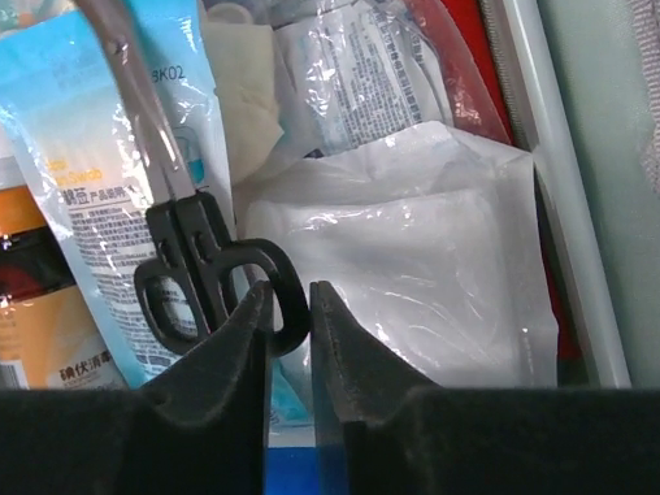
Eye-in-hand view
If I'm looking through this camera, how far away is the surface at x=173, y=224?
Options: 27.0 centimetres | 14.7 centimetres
14.7 centimetres
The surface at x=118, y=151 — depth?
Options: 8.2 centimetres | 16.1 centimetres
16.1 centimetres
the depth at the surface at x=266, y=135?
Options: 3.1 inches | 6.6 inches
6.6 inches
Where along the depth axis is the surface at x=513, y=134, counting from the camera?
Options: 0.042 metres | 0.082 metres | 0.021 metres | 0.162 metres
0.162 metres
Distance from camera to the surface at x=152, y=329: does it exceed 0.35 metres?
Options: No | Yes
No
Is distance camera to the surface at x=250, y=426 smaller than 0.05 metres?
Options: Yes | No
No
